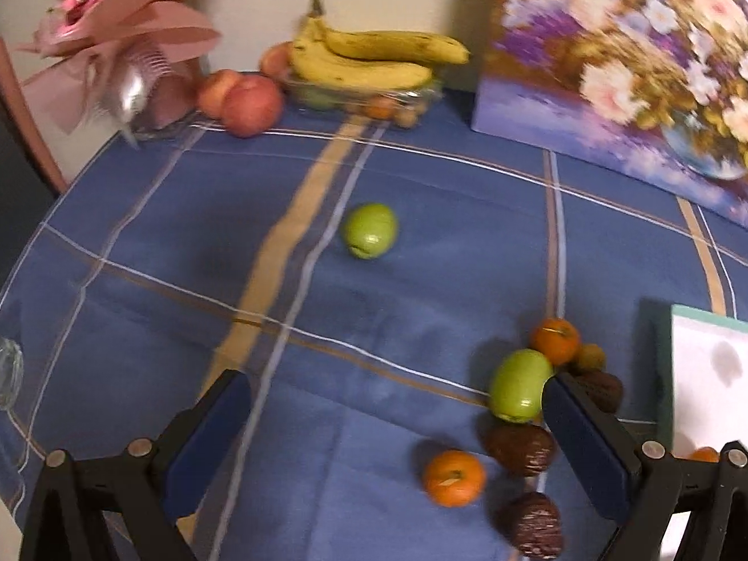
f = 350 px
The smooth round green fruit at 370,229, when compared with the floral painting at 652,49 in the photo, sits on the left.
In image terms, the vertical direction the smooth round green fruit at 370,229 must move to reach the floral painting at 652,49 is up.
